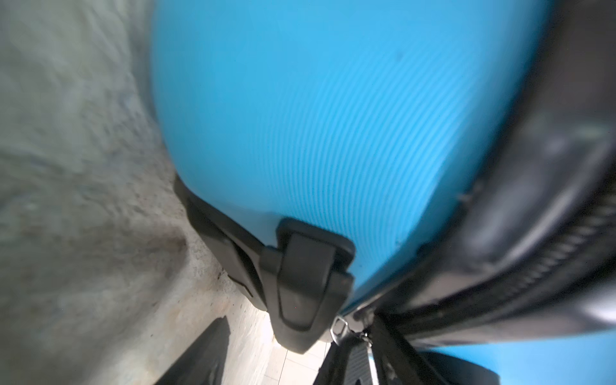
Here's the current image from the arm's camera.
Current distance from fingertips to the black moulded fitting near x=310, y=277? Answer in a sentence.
The Euclidean distance from the gripper fingertips to the black moulded fitting near x=310, y=277 is 4.3 cm.
